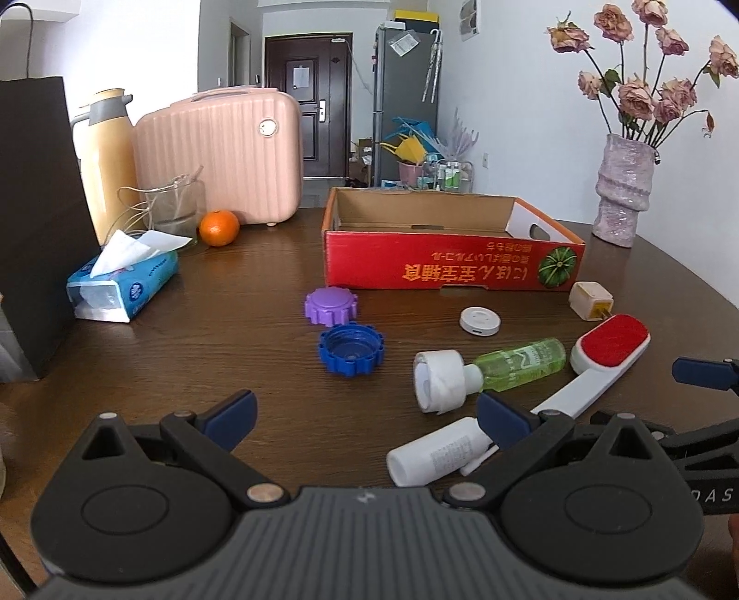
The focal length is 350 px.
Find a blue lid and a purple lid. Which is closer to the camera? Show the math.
Blue lid: at (347, 359), depth ≈ 26.4 cm
Purple lid: at (329, 307), depth ≈ 33.3 cm
Depths: 26.4 < 33.3
Closer to the camera: blue lid
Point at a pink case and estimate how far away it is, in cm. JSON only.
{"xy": [242, 134], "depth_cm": 48.0}
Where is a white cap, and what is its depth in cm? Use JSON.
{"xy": [475, 319], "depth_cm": 33.5}
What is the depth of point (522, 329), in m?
0.339
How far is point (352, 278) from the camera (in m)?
0.387
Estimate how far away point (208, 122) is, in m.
0.458
